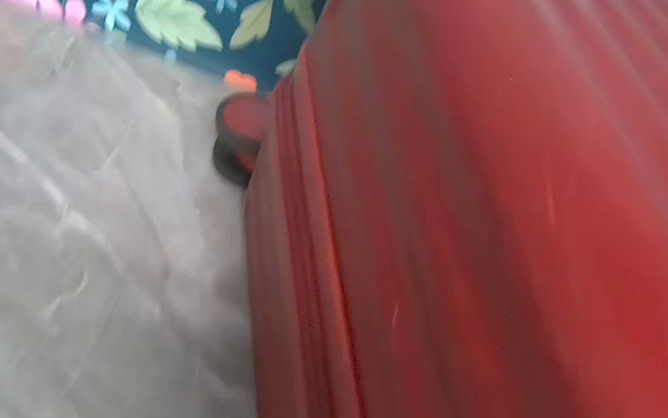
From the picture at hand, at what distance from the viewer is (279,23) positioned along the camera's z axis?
1.545 ft

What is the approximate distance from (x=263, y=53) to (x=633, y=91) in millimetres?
366

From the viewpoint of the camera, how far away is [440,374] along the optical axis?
0.150m

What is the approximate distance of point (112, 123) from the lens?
40.7 cm

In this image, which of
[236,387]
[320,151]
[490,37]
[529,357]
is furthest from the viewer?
[236,387]

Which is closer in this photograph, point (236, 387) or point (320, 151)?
point (320, 151)

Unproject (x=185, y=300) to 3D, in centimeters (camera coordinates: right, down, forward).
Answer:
(-10.0, 5.9, 33.4)

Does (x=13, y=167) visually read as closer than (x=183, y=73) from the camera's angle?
Yes

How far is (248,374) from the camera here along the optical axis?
31.9 cm

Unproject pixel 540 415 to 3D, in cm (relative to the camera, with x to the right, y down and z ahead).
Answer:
(5.1, 4.8, 11.8)

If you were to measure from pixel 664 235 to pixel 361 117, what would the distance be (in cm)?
13.0

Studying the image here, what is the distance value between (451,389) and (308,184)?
5.51 inches

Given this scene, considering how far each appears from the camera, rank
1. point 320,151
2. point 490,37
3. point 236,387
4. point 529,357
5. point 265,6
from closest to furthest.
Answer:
point 529,357
point 490,37
point 320,151
point 236,387
point 265,6

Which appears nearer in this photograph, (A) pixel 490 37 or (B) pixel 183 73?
(A) pixel 490 37

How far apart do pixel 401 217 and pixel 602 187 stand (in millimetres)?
68

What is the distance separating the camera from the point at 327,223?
236mm

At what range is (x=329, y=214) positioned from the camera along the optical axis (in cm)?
23.9

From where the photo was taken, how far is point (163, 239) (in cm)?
35.8

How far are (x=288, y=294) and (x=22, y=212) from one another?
0.199m

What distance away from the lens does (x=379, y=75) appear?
220mm

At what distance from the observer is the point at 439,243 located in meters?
0.159

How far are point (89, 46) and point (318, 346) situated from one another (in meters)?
0.366

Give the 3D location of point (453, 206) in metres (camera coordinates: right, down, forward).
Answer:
(0.037, 0.000, 0.156)
